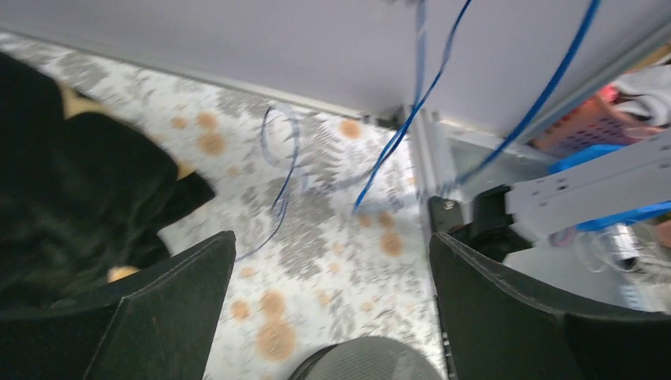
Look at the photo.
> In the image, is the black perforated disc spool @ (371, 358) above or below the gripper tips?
below
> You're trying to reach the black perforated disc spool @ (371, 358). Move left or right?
right
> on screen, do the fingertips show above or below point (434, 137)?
below
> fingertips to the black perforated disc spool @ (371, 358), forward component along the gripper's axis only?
17 millimeters
